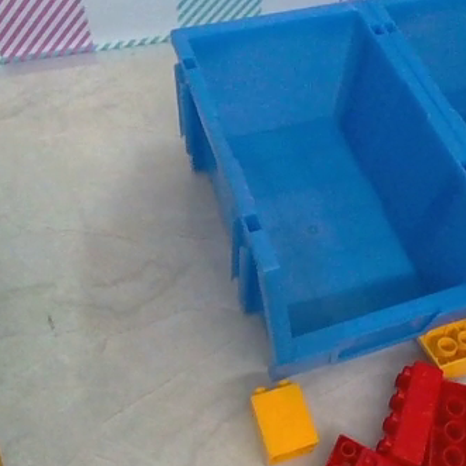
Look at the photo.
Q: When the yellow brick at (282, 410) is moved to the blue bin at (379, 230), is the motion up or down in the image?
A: up
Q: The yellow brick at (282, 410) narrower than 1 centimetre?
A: no
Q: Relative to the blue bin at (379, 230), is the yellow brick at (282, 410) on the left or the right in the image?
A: left
